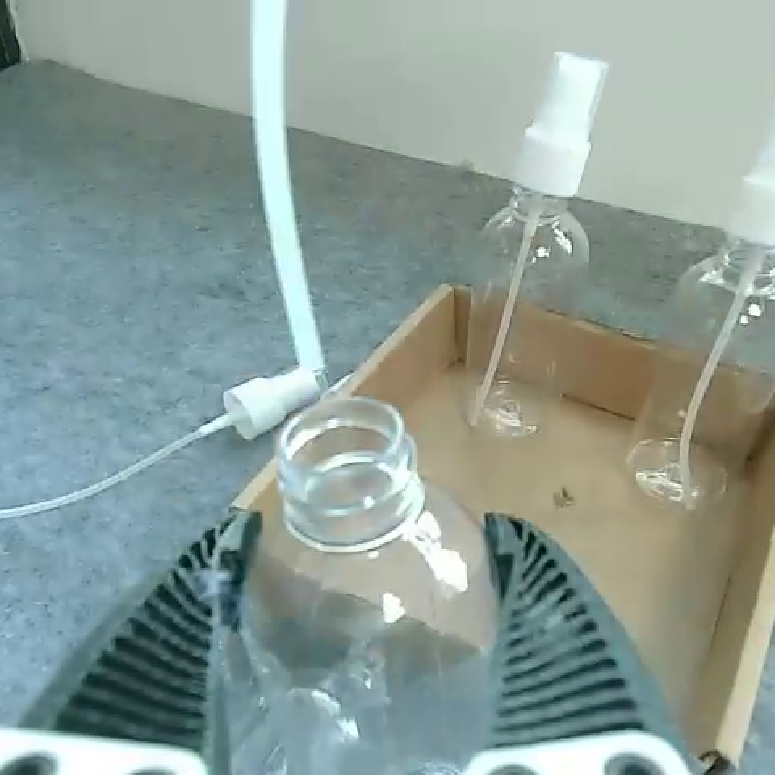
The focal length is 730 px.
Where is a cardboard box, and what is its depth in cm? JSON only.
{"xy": [690, 582], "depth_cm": 25.5}
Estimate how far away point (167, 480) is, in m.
0.292
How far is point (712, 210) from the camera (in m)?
0.439
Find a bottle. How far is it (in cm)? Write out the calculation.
Location: (532, 257)
Endpoints: (496, 435), (574, 55)
Size in pixels = √((574 - 496)² + (435 - 55)²) = 388 px
Actual size ≈ 14.6 cm
Depth = focal length × actual size / size in pixels = 730 × 14.6 / 388 = 27.5 cm
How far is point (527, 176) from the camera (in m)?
0.240
